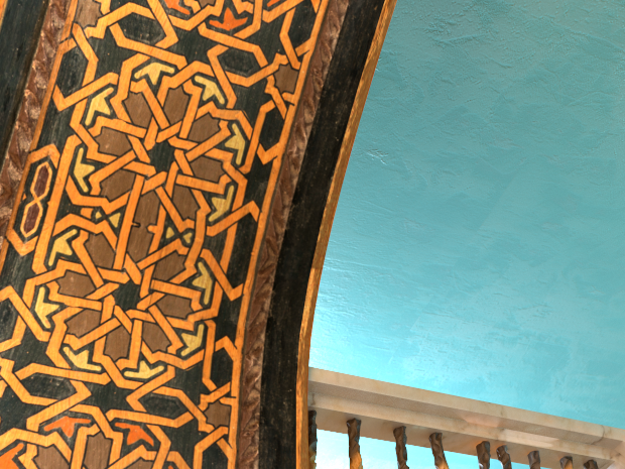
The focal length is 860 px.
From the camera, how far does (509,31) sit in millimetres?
3468

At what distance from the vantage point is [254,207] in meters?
2.84

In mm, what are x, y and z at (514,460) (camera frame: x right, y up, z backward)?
(738, -815, -2986)

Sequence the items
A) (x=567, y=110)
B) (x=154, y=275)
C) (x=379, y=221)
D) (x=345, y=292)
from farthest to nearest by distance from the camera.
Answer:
1. (x=345, y=292)
2. (x=379, y=221)
3. (x=567, y=110)
4. (x=154, y=275)

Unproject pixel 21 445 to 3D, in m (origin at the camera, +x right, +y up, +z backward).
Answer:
(-0.70, -0.52, -2.23)

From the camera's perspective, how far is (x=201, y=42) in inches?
109

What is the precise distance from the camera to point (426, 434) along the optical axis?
2851 millimetres

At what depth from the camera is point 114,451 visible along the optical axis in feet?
7.55

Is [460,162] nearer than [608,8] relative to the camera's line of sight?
No

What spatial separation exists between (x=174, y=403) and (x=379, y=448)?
126 inches

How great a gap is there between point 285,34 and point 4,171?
36.3 inches

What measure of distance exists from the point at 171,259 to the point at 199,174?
0.92 feet

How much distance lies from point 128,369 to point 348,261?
6.39ft

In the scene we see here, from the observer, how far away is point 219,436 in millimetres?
2441

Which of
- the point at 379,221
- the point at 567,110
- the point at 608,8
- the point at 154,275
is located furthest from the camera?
the point at 379,221

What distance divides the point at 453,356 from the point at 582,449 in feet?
6.03

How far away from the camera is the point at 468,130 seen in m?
3.79

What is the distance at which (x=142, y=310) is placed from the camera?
2647mm

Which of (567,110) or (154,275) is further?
(567,110)

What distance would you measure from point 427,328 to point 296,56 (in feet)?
7.29

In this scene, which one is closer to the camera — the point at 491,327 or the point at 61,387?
the point at 61,387

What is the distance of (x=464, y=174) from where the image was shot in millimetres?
3956

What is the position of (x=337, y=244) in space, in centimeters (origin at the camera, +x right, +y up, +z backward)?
(13, -5, -424)
